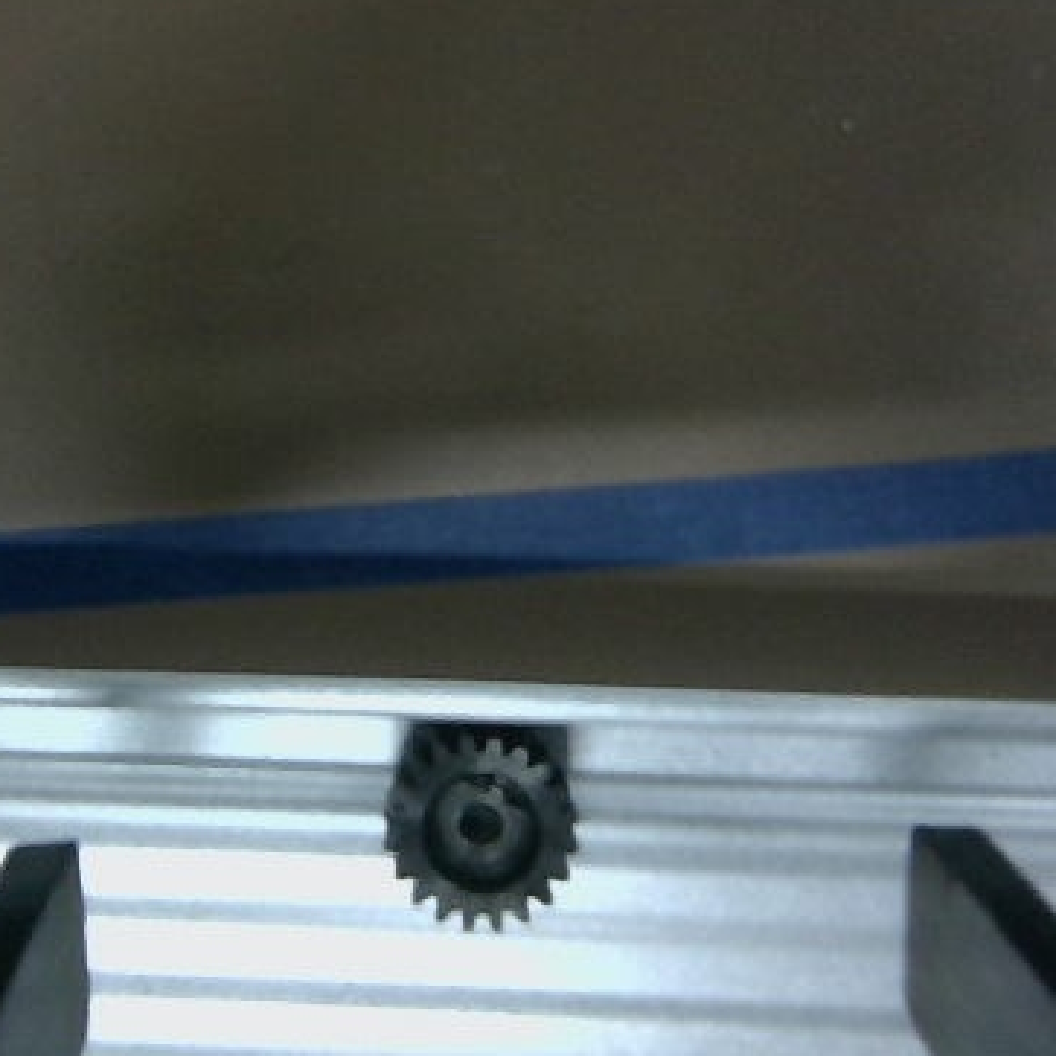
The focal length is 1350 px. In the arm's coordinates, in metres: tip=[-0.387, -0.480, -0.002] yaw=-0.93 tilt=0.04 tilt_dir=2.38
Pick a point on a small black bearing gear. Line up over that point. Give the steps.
Small black bearing gear: pixel (481, 816)
Where the gripper would land: (486, 868)
Offset right in the image ≈ 0.000 m
Offset up in the image ≈ 0.010 m
Image right, in the arm's axes = (cos(yaw), sin(yaw)) = (cos(-0.93), sin(-0.93)) = (0.598, -0.802)
Image up, in the arm's axes = (-sin(yaw), cos(yaw)) = (0.802, 0.598)
Move = offset right * image right + offset up * image up = 0.000 * (0.598, -0.802) + 0.010 * (0.802, 0.598) = (0.008, 0.006) m
New position = tip + move = (-0.387, -0.480) + (0.008, 0.006) = (-0.379, -0.474) m
Length of the move = sqrt(0.008^2 + 0.006^2) = 0.010 m
Lined up already (within 0.02 m)? 0.010 < 0.02, so yes
